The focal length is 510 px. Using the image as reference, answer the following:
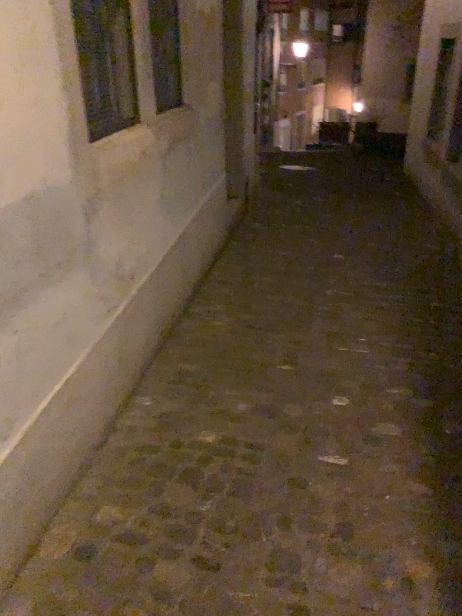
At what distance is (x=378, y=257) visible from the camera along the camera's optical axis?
13.6 feet

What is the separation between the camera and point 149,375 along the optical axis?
245 centimetres

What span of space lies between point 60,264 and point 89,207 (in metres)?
0.29

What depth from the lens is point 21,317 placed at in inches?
54.3

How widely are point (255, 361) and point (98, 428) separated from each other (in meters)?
0.91

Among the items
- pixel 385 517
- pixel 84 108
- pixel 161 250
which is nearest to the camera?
pixel 385 517

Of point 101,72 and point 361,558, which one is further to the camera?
point 101,72

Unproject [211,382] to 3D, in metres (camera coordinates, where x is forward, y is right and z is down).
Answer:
(2.40, -0.09, 0.38)

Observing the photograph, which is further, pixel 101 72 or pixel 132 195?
pixel 132 195

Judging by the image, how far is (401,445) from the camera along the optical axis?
196cm

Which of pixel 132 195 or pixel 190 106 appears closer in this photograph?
pixel 132 195

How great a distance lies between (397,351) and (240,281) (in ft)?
4.40

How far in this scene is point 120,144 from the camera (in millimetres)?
2051

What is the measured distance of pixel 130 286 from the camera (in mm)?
2223

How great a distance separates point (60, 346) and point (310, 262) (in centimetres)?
278

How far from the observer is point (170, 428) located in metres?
2.07

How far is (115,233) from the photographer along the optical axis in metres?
2.03

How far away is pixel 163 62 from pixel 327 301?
1.72 metres

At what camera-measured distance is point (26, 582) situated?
1.40m

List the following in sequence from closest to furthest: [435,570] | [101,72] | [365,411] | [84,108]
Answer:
[435,570]
[84,108]
[101,72]
[365,411]

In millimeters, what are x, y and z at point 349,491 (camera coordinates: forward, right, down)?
(1748, 407, 649)

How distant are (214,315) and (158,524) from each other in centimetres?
163

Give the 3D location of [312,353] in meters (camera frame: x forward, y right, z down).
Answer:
(2.67, 0.43, 0.27)
